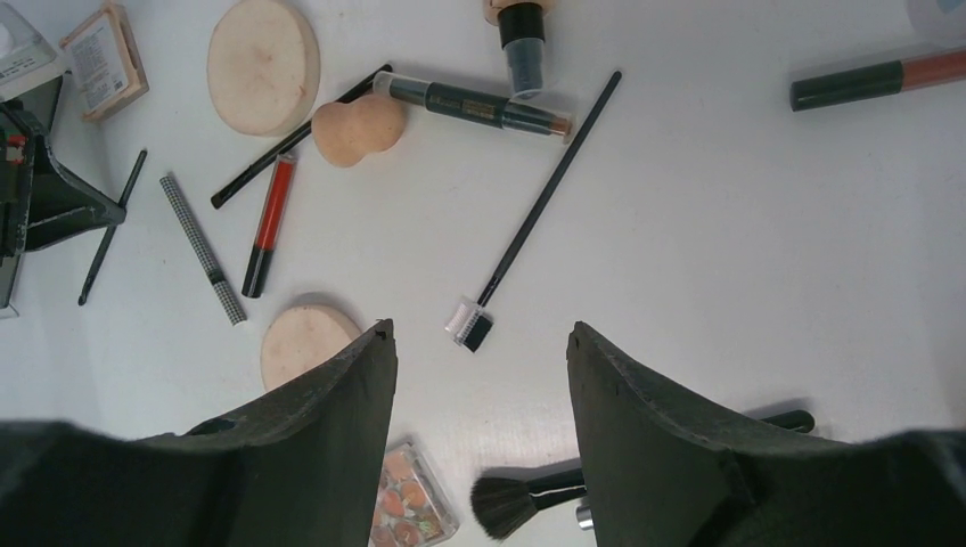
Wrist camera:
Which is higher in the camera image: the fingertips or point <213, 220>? point <213, 220>
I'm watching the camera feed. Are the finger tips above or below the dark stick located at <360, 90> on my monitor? below
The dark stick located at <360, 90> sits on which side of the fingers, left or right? left
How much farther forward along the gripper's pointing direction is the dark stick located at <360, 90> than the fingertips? ~20 centimetres
